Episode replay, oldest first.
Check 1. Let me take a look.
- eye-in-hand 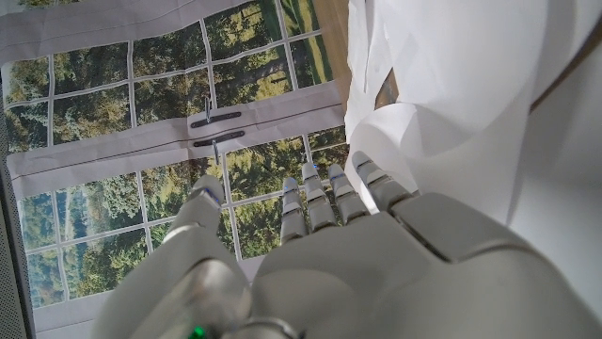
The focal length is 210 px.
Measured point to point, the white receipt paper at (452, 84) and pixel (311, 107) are thirty-eight centimetres apart.
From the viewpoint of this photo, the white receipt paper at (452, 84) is thirteen centimetres away.
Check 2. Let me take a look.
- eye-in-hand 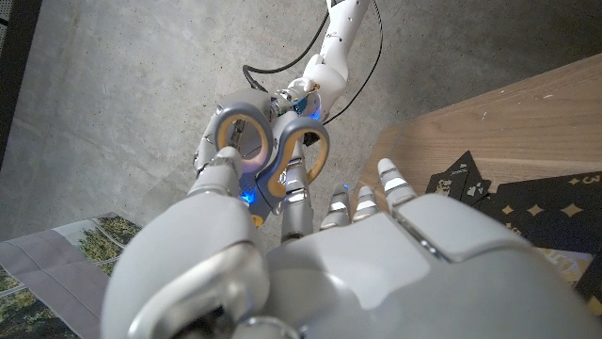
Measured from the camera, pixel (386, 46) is eighty-two centimetres away.
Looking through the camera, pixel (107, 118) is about ninety-four centimetres away.
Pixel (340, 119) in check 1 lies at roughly forty-nine centimetres from the camera.
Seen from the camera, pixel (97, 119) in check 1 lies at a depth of fifty-one centimetres.
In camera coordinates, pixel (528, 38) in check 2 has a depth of seventy-nine centimetres.
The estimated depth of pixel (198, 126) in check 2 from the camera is ninety centimetres.
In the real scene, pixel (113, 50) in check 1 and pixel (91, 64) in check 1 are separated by six centimetres, point to point.
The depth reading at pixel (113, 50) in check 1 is fifty-four centimetres.
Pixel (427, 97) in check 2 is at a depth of eighty-three centimetres.
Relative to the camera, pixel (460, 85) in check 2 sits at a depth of eighty-two centimetres.
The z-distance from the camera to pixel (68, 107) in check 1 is fifty-one centimetres.
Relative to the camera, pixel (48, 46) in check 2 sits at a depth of ninety-three centimetres.
